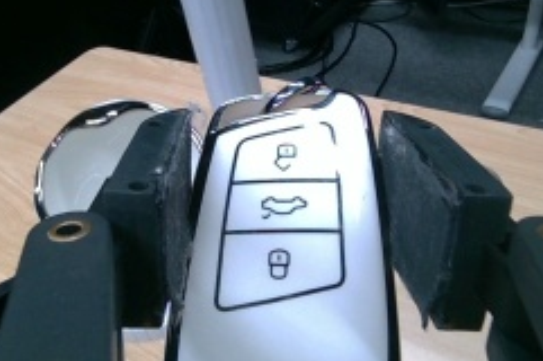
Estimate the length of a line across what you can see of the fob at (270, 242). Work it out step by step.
Real size ≈ 3.6 cm
Opposite edges: (194, 242), (386, 242)
Size in pixels = 386 - 194 = 192 px
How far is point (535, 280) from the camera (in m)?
0.06
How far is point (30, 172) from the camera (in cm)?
52.5
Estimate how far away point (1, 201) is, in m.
0.50
